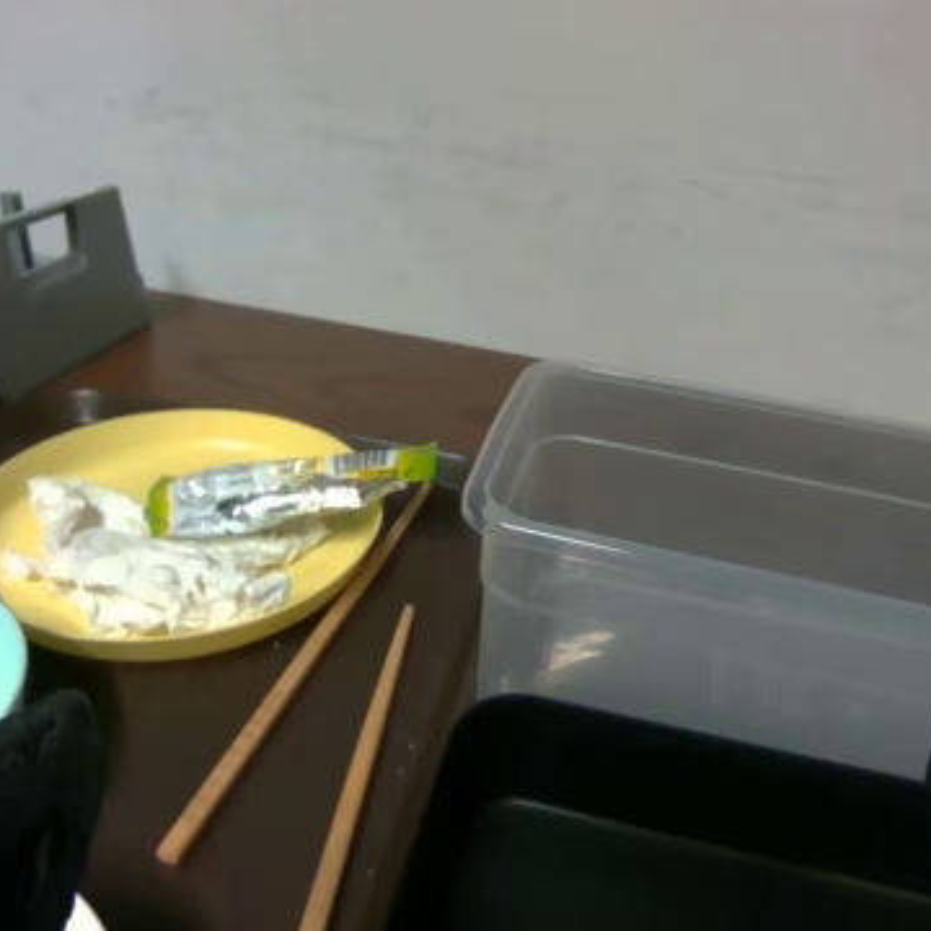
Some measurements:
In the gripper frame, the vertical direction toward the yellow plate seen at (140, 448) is down.
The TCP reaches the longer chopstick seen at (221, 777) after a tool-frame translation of 9.6 cm to the left, 14.2 cm down and 13.9 cm forward.
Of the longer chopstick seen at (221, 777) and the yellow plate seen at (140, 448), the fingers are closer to the longer chopstick.
